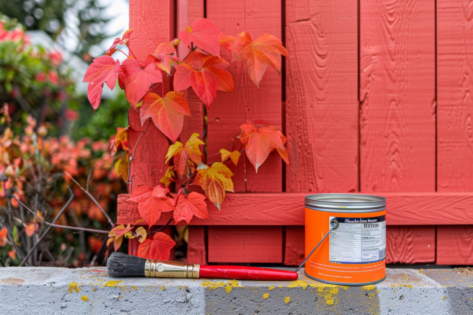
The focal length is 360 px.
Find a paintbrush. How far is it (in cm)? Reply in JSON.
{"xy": [187, 269], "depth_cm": 51.7}
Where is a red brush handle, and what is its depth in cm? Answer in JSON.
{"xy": [245, 272], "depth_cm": 50.9}
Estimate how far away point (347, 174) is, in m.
0.571
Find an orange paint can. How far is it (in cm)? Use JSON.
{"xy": [345, 238], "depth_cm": 48.1}
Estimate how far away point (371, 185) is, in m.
0.571
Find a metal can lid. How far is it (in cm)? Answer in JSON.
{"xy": [346, 201], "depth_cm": 48.3}
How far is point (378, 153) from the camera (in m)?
0.570
